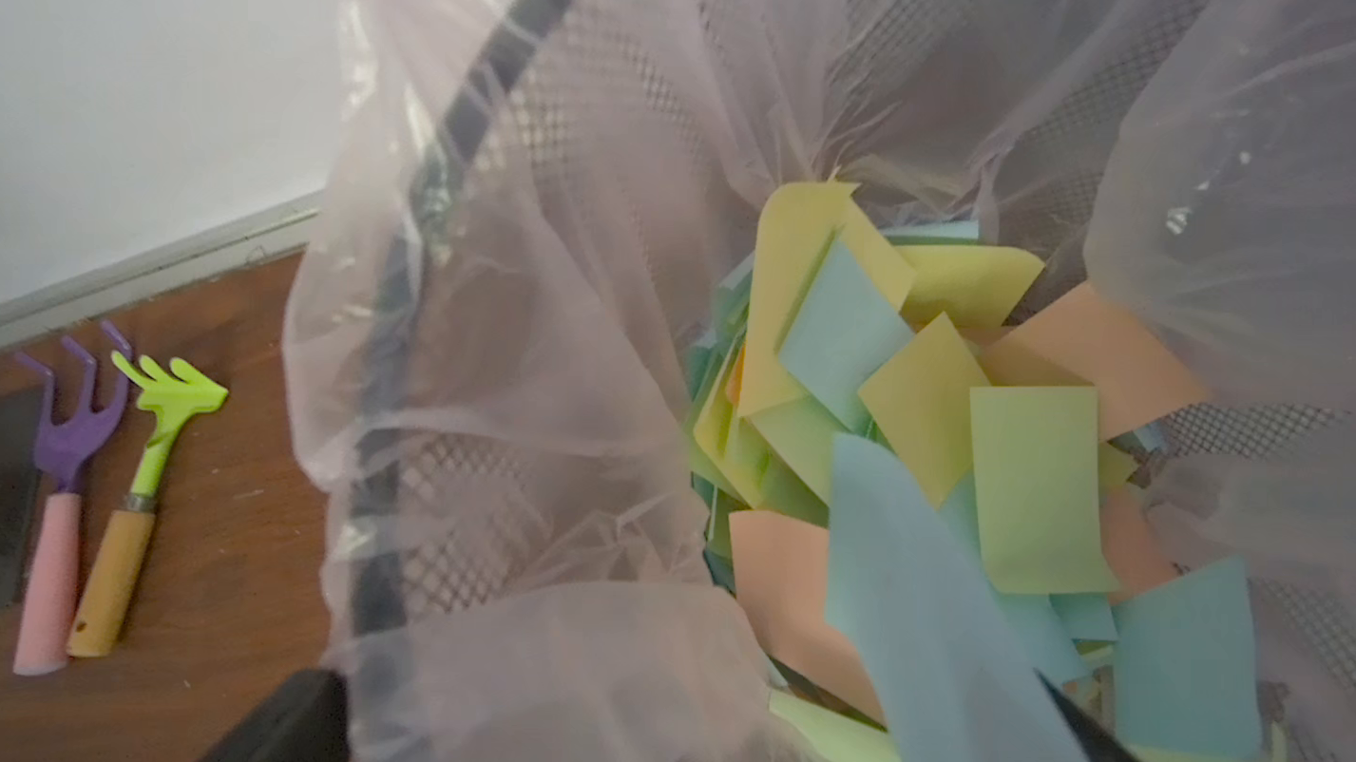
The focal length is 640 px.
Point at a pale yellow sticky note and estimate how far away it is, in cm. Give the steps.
Position in the image: (913, 398)
Edge pixels: (898, 352), (972, 455)
Apparent size = √((972 − 898)² + (455 − 352)²) = 127 px
Real size ≈ 4.6 cm
Depth = focal length × real size / apparent size = 640 × 4.6 / 127 = 23.2 cm
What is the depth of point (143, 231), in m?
0.47
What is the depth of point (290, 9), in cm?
35.1
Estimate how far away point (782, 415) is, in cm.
23.3
